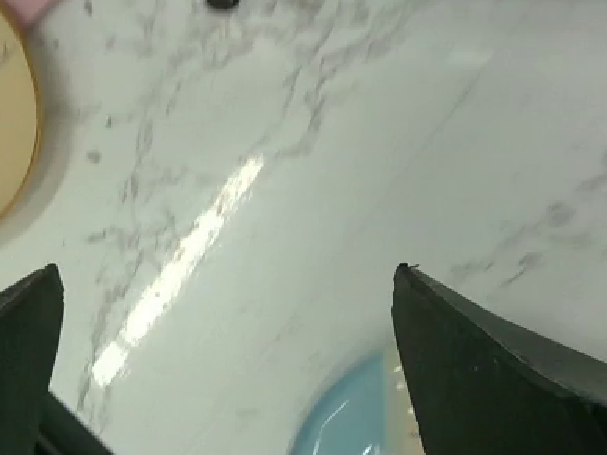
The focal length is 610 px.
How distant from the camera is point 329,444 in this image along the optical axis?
1.169 feet

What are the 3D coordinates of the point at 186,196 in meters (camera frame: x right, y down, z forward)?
(-0.074, -0.020, 0.383)

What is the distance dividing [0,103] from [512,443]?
39.9cm

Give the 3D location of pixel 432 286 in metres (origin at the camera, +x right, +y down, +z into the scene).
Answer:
(0.026, 0.012, 0.131)

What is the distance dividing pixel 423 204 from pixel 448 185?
18 mm

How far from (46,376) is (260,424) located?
256 mm

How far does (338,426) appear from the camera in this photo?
356 mm

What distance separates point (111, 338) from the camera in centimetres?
38.6

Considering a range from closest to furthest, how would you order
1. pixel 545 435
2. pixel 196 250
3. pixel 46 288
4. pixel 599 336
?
1. pixel 545 435
2. pixel 46 288
3. pixel 599 336
4. pixel 196 250

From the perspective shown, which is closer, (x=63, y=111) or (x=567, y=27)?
(x=567, y=27)

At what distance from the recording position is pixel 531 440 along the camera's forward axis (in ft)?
0.283

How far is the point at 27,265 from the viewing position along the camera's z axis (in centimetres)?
39.7

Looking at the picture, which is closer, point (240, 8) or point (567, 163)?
point (567, 163)

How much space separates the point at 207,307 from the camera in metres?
0.378

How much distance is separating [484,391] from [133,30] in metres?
0.361

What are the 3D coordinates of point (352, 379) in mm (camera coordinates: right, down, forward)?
(27, 86, 357)

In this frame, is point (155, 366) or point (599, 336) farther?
point (155, 366)

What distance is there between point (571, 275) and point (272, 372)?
17.6 centimetres

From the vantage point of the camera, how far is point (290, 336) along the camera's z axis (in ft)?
1.214

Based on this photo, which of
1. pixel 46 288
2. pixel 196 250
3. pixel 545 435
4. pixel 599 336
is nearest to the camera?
pixel 545 435

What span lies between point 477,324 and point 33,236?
0.358 meters

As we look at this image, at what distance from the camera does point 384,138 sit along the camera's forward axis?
0.367 m

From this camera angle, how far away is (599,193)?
349 millimetres
